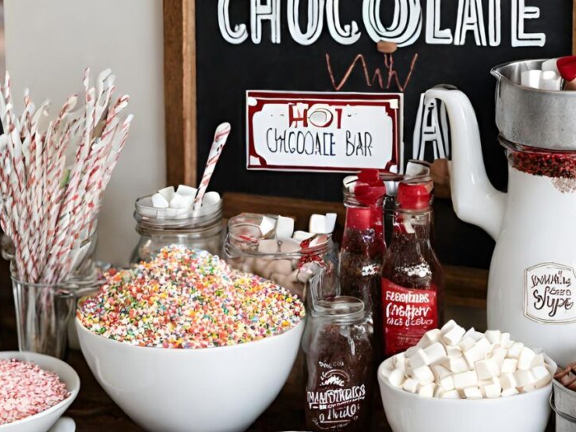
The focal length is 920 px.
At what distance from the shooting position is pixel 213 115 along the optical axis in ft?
4.47

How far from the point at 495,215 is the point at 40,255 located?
2.07ft

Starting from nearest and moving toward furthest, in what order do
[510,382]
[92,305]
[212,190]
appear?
[510,382]
[92,305]
[212,190]

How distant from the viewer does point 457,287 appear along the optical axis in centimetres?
124

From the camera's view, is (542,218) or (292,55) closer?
(542,218)

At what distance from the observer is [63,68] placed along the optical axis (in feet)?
4.87

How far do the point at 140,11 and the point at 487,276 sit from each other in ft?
2.14

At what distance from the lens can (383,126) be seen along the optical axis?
1243 millimetres

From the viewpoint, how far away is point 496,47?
3.81 ft

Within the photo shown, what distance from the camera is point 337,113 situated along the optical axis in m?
1.26

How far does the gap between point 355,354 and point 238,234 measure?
0.73 ft

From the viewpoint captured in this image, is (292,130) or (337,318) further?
(292,130)

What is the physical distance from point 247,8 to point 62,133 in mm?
321

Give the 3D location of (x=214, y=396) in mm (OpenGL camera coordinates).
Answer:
(-86, -212, -1076)

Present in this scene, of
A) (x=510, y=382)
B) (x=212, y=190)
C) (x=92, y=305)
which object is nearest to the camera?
(x=510, y=382)

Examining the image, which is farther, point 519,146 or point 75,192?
point 75,192

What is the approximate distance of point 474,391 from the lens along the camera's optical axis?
95 cm

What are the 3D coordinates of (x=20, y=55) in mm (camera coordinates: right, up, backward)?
(-443, 266, -1516)

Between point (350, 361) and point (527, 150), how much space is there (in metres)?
0.32

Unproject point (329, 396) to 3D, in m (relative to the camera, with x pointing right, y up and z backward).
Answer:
(0.05, -0.22, -1.11)

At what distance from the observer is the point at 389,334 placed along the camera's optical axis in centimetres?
113

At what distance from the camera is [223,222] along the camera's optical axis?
1.37 m

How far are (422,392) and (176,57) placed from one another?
0.65 m
